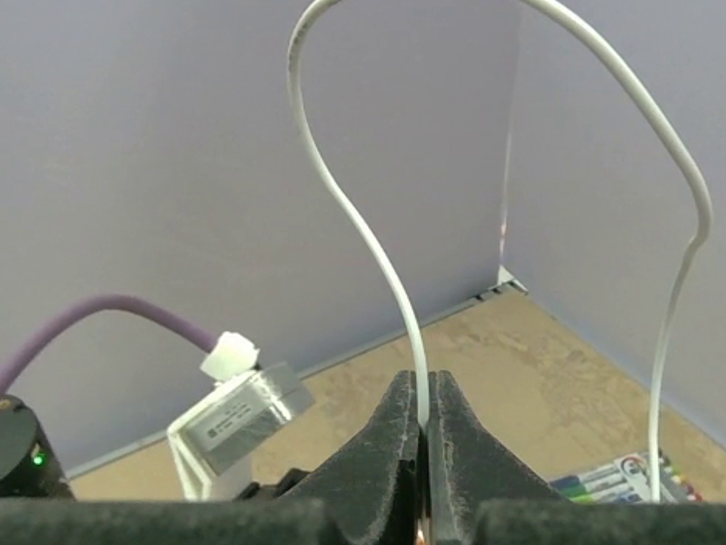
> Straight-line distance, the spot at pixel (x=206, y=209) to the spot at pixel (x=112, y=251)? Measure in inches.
Approximately 3.8 in.
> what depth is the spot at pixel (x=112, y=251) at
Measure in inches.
Roughly 26.4 in.
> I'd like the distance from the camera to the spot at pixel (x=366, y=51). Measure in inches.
Maybe 27.6 in.
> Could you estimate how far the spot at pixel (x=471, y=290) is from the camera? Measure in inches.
Roughly 37.5 in from the viewpoint.
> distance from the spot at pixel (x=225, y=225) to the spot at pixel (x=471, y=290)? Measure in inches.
My estimate is 15.2 in.
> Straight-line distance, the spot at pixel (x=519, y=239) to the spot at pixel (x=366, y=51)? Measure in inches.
roughly 13.3 in
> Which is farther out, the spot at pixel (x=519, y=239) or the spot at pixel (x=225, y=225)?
Looks like the spot at pixel (x=519, y=239).
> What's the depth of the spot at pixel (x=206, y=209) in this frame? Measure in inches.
It's 27.5 in away.
